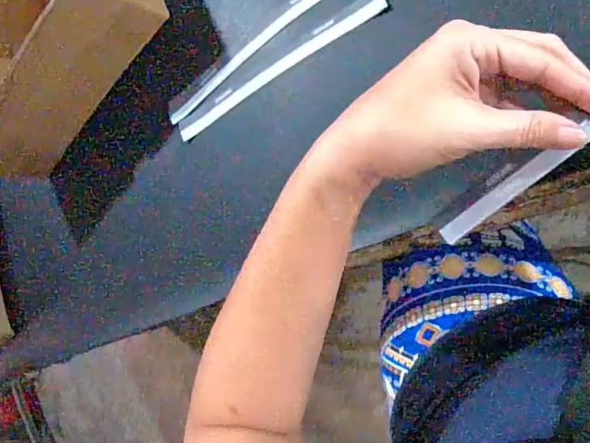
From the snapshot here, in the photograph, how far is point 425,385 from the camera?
0.382 metres

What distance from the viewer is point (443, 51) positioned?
0.206 metres

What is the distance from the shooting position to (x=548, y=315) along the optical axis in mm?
347

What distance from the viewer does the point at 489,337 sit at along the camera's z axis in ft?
1.196

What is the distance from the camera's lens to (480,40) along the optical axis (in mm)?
201
